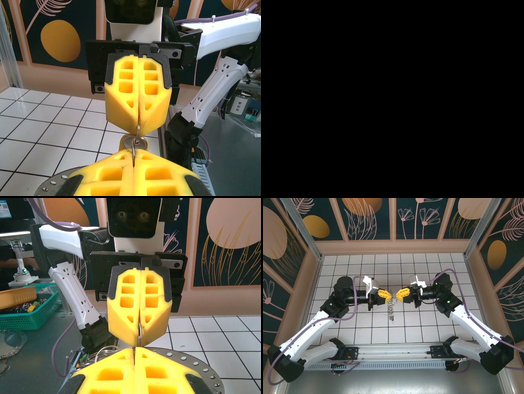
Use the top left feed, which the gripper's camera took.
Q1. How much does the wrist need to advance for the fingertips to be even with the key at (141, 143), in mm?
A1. 17

